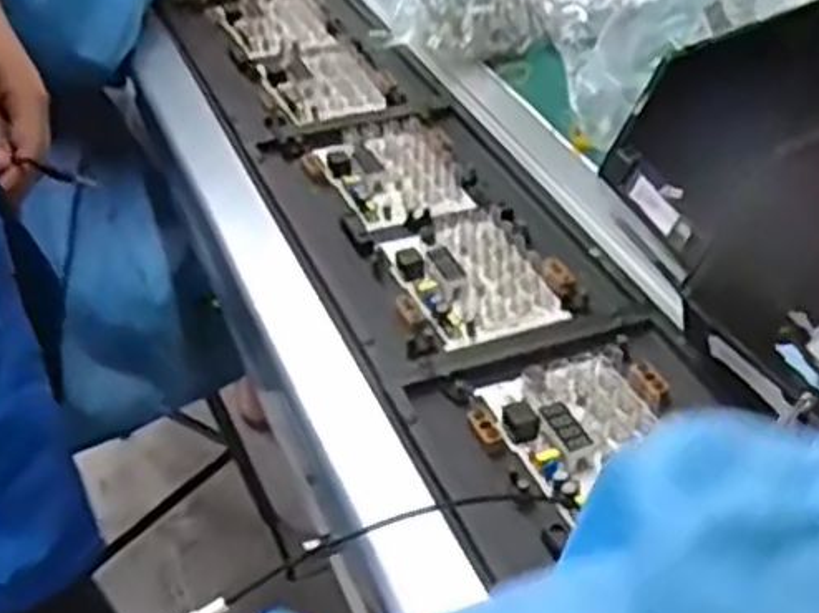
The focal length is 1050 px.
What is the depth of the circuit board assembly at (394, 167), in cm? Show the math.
Endpoints: (322, 173), (446, 140)
Actual size ≈ 10.4 cm
Size in pixels = √((446 − 322)² + (173 − 140)²) = 128 px
Depth = focal length × actual size ÷ size in pixels = 1050 × 10.4 ÷ 128 = 85.3 cm
